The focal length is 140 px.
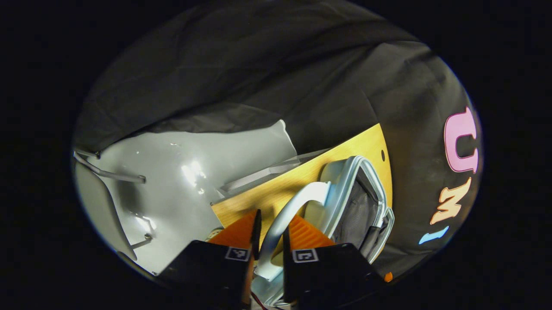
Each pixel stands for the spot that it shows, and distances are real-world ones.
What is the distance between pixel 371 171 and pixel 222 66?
0.489 meters

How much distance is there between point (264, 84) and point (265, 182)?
0.562 meters

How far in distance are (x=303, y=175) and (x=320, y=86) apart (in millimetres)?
682

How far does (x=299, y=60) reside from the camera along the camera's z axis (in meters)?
0.407

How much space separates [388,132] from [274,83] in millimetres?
620

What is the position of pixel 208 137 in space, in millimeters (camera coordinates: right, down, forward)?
(-421, -140, 772)

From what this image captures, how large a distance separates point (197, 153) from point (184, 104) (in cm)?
36.4

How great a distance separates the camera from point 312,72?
53.3 cm

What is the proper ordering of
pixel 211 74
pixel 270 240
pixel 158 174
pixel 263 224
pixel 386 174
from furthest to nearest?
pixel 158 174
pixel 386 174
pixel 211 74
pixel 263 224
pixel 270 240

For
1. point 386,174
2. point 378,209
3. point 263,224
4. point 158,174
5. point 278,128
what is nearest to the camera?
point 263,224

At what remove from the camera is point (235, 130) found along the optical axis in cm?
82.4

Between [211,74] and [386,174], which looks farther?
[386,174]

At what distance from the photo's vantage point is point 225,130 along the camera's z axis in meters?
0.791

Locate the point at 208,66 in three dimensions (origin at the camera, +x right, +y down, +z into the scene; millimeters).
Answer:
(-203, -306, 289)

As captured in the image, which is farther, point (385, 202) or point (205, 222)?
point (205, 222)

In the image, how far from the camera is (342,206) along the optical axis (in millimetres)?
123

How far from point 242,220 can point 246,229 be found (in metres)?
0.016

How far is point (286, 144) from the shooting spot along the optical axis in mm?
1068

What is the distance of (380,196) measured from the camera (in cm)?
22.8

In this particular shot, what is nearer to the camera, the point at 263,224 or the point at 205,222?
the point at 263,224

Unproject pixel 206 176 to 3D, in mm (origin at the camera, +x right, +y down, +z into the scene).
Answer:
(-411, 132, 731)

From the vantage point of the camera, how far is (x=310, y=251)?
6.2cm

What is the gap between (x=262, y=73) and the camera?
0.443 m
